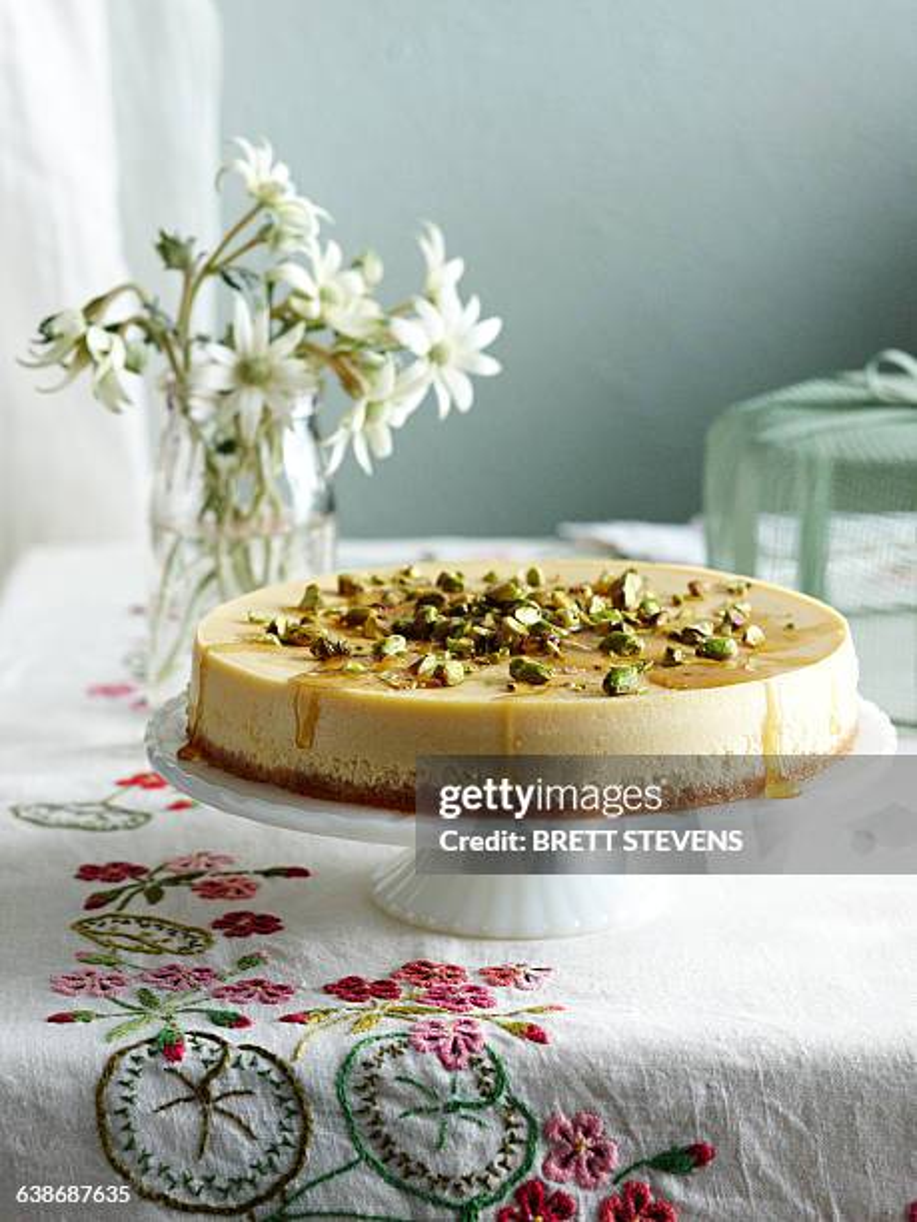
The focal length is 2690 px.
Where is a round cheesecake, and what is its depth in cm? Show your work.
Pixel: (522, 673)
Endpoints: (192, 679), (852, 673)
Size in the image = sqrt((852 - 192)**2 + (679 - 673)**2) = 660 px
Actual size ~ 23.1 cm
Distance from the camera = focal length * actual size / size in the image = 2690 * 23.1 / 660 = 94.2 cm
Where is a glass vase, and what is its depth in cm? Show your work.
Pixel: (230, 524)
Endpoints: (150, 703), (302, 400)
Size in the image = sqrt((302 - 150)**2 + (703 - 400)**2) = 339 px
Actual size ~ 15.7 cm
Distance from the camera = focal length * actual size / size in the image = 2690 * 15.7 / 339 = 124.6 cm
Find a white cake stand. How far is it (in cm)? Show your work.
Pixel: (440, 889)
Endpoints: (152, 763), (890, 751)
Size in the image = sqrt((890 - 152)**2 + (763 - 751)**2) = 738 px
Actual size ~ 26.5 cm
Distance from the camera = focal length * actual size / size in the image = 2690 * 26.5 / 738 = 96.6 cm
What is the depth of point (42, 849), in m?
1.063
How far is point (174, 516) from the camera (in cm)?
124.2
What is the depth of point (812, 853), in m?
1.056
